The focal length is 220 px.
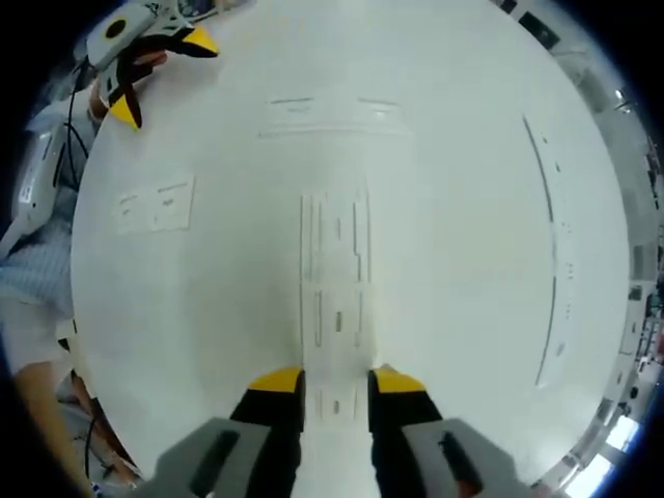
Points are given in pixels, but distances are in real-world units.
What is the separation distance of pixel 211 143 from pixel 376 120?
12.7 centimetres

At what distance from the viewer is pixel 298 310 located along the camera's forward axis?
0.430 ft

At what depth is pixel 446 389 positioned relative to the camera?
13.2 cm

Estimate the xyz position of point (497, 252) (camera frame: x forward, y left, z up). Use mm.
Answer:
(133, -125, 10)

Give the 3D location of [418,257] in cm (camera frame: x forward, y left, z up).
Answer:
(13.2, -5.4, 0.5)

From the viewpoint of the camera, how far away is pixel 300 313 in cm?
13.1

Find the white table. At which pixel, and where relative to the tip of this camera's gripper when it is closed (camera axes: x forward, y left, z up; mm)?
(467,208), offset (5, -85, 97)

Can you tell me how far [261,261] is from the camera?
5.15 inches

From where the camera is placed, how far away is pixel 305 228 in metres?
0.131

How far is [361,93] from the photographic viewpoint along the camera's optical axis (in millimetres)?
133

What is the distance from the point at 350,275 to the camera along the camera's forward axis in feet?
0.421

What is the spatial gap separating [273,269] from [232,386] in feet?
0.307

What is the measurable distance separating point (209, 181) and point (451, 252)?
177 mm

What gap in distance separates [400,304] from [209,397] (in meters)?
0.163

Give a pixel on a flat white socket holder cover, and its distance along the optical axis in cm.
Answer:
(337, 322), 11.6 cm

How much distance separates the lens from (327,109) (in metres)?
0.132
